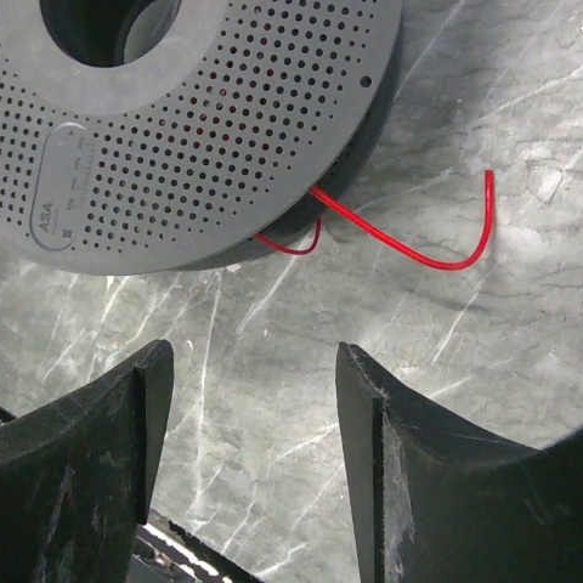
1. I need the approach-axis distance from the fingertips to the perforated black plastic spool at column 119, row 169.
~6.5 centimetres
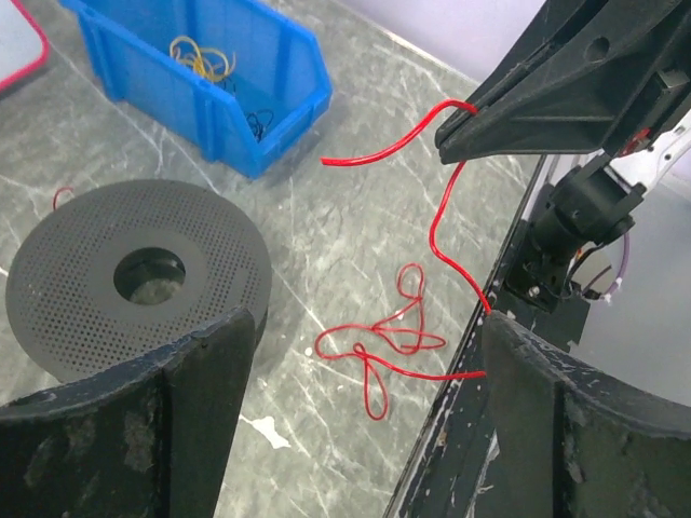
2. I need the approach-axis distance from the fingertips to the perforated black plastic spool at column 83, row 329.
~9.9 centimetres
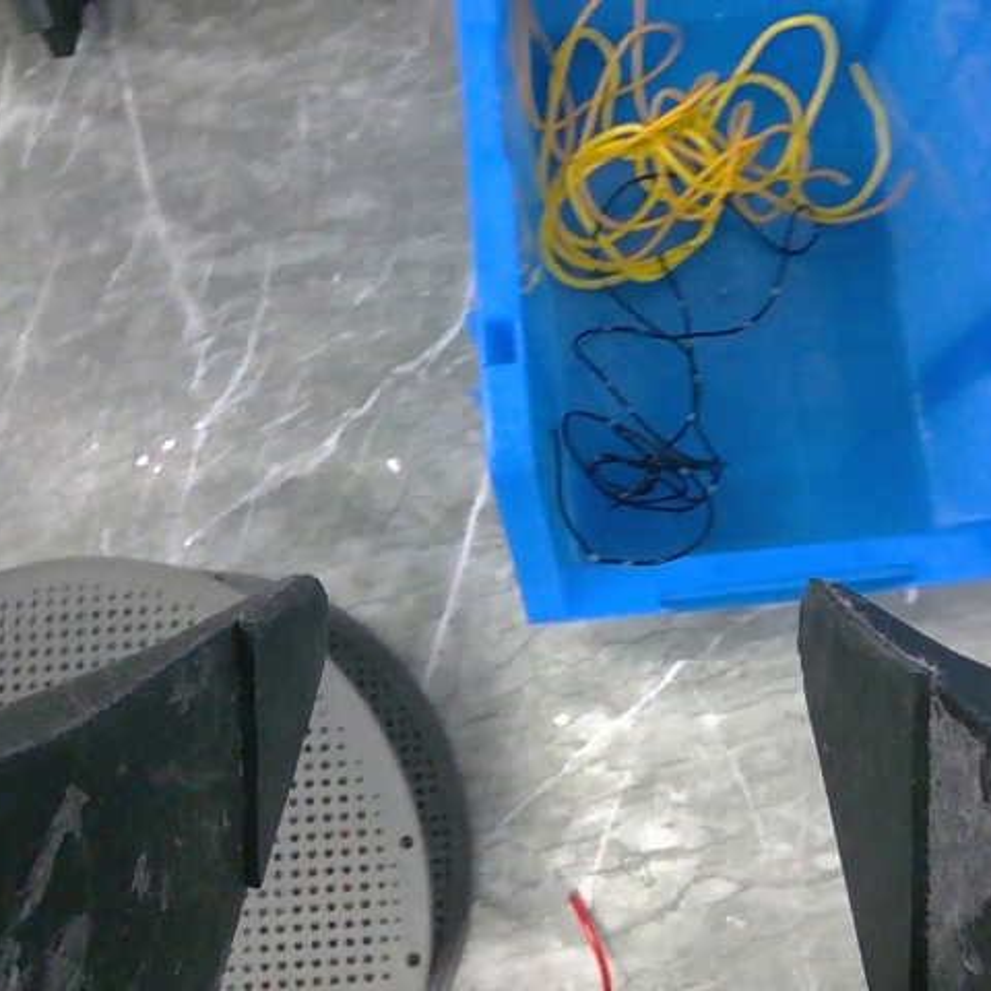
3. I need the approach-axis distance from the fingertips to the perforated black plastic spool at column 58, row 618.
~5.3 centimetres
